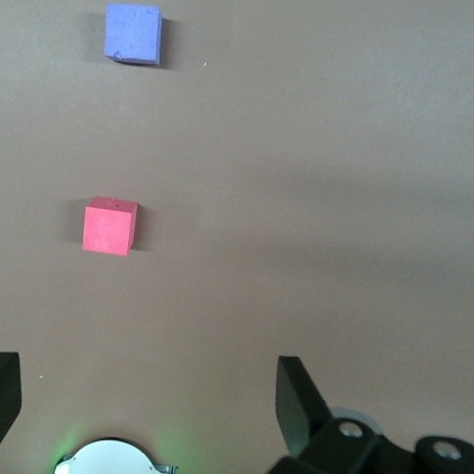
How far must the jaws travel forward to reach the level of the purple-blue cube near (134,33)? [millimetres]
363 mm in the pointing direction.

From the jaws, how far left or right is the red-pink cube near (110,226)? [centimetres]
Approximately 7.6 cm to the left.

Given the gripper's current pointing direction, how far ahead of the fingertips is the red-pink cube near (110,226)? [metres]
0.402 m forward.

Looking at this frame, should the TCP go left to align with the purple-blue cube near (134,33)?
Yes.

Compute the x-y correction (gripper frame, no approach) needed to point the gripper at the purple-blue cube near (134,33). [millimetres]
The gripper should go 39 mm to the left and 244 mm up.

